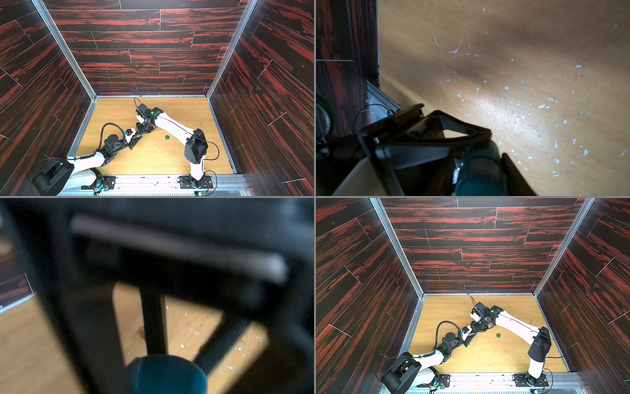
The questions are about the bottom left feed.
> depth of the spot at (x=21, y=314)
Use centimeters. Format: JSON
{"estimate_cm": 43.7}
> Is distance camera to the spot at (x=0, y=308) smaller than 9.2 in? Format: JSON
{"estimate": false}
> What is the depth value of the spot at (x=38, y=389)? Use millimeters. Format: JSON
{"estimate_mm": 284}
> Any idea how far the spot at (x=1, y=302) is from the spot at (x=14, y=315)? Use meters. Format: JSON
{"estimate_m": 0.083}
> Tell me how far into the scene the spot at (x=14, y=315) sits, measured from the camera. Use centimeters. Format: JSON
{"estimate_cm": 43.3}
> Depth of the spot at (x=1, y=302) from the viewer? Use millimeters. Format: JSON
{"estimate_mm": 479}
